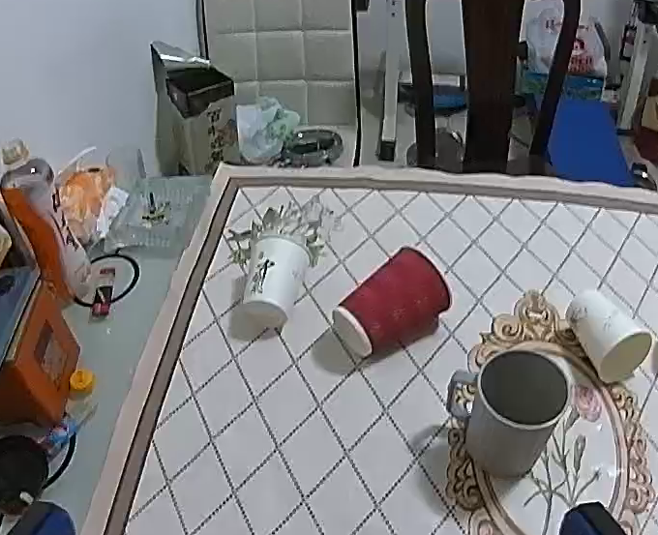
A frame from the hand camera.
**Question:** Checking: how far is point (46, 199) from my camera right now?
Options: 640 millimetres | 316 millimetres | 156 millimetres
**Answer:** 640 millimetres

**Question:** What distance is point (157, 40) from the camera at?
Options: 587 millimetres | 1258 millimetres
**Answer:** 1258 millimetres

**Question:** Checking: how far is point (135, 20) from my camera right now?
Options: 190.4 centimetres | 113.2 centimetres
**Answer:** 113.2 centimetres

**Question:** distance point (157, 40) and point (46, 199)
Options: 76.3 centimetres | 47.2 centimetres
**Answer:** 76.3 centimetres

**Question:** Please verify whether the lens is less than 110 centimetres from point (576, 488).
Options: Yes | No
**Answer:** Yes

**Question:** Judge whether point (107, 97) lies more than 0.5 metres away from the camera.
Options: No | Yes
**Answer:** Yes

